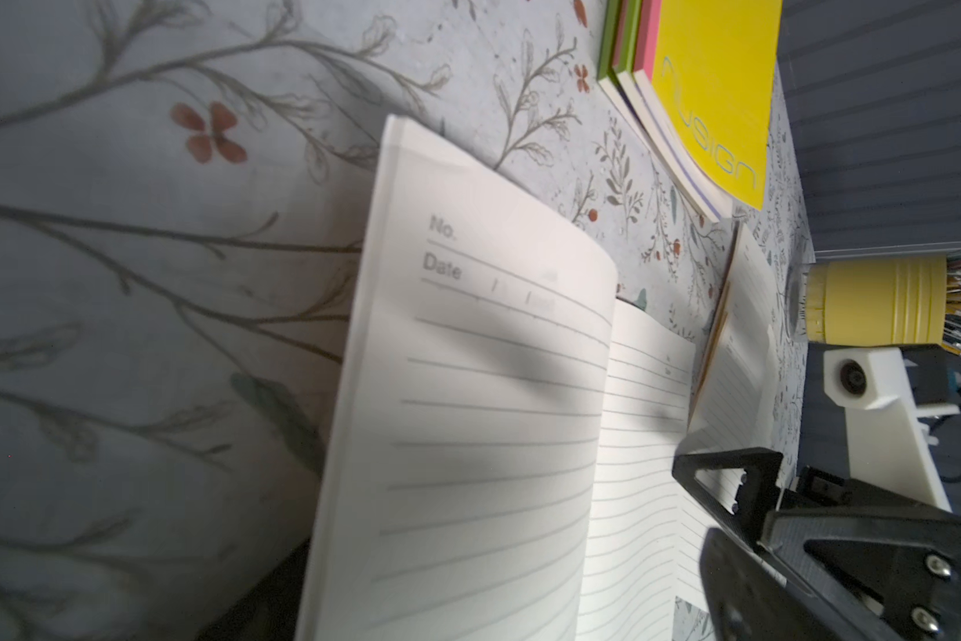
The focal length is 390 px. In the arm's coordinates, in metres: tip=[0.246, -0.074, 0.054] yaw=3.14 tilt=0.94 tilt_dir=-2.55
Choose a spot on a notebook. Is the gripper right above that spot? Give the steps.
Notebook: pixel (702, 75)
Spot straight below the gripper: (423, 501)
Gap right in the picture ≈ 0.160 m
Gap up in the picture ≈ 0.181 m
Picture right, in the arm's axes = (cos(yaw), sin(yaw)) = (cos(3.14), sin(3.14)) = (-1.000, 0.002)
Picture up, in the arm's axes = (-sin(yaw), cos(yaw)) = (-0.002, -1.000)
Move = gap right × picture right + gap up × picture up = 0.160 × (-1.000, 0.002) + 0.181 × (-0.002, -1.000) = (-0.160, -0.181) m
New position = tip + move = (0.246, -0.074) + (-0.160, -0.181) = (0.086, -0.255) m
Length of the move = √((-0.160)² + (-0.181)²) = 0.242 m
Lined up (within 0.02 m)? 0.242 ≥ 0.02, so no
